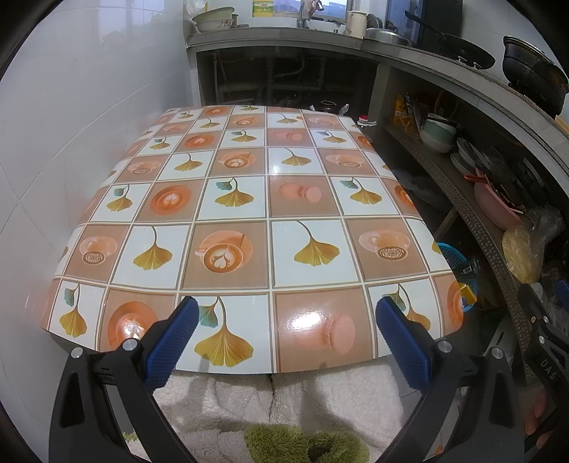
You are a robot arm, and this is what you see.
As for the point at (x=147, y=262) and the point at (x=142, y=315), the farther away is the point at (x=147, y=262).
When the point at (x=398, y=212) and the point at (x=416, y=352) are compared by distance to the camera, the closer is the point at (x=416, y=352).
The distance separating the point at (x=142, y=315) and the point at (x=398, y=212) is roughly 356 millimeters.
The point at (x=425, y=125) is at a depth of 711 millimeters.
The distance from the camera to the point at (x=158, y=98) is 571 millimeters.
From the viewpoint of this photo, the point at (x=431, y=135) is 688 millimeters away.
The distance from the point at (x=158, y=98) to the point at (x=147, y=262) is 706 millimeters.
